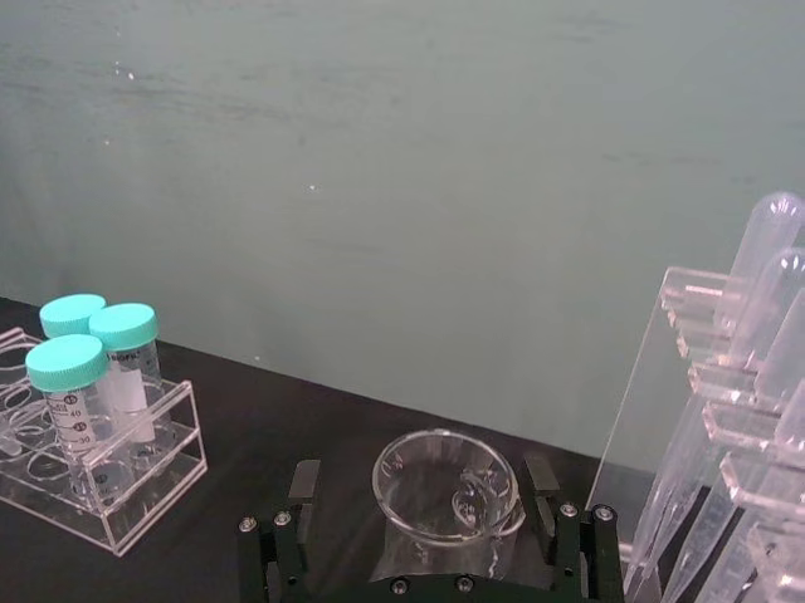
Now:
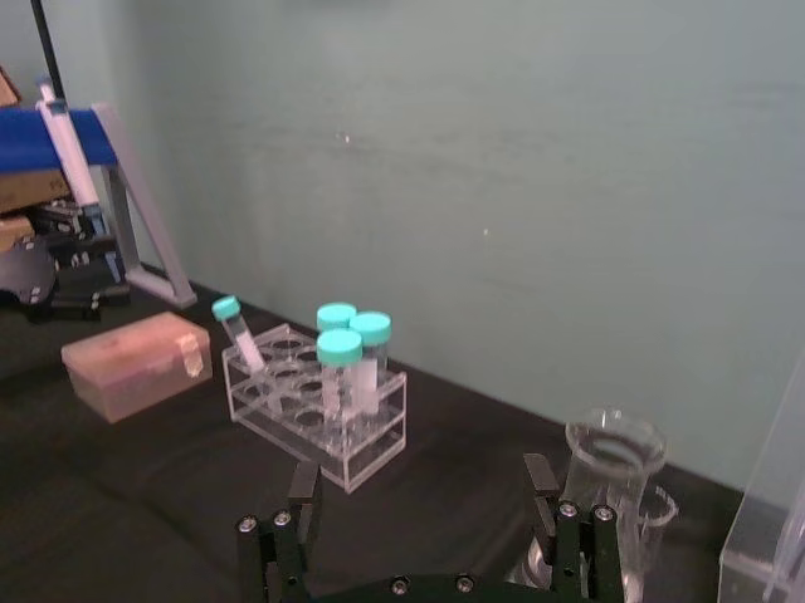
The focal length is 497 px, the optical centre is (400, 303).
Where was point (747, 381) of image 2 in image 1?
[582, 323]
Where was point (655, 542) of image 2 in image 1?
[510, 546]
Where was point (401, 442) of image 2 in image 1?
[201, 466]
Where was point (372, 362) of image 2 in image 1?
[135, 373]
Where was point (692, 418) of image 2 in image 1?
[535, 365]
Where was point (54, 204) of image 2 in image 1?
out of view
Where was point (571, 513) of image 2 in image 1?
on the gripper
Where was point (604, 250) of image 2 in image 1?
[439, 200]
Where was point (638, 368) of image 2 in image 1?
[482, 321]
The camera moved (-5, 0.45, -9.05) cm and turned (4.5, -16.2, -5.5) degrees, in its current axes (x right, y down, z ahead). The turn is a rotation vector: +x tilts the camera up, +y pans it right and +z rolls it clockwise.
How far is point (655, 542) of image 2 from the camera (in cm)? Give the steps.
Match in image 1: (510, 546)
Lens distortion: small
Without the rotation = (510, 546) rotated by (-4.5, 16.2, 5.5) degrees = (650, 645)
Shift in y = 645 - 542 = 103 px
Pixels from centre = 645 - 303 = 342 px
Depth = (focal length * move down - pixels from centre * move ahead) / shift = (497 * 0.45 - 342 * (-9.05)) / 103 = (223.65 - (-3095.1)) / 103 = 3318.75 / 103 = 32.2 cm
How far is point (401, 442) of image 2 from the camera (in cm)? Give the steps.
Match in image 1: (201, 466)
Lens distortion: small
Without the rotation = (201, 466) rotated by (-4.5, 16.2, 5.5) degrees = (332, 484)
Shift in x = 332 - 401 = -69 px
Pixels from centre = 332 - 400 = -68 px
Depth = (focal length * move right - pixels from centre * move ahead) / shift = (497 * (-5) - (-68) * (-9.05)) / (-69) = (-2485 - 615.4) / (-69) = -3100.4 / (-69) = 44.9 cm
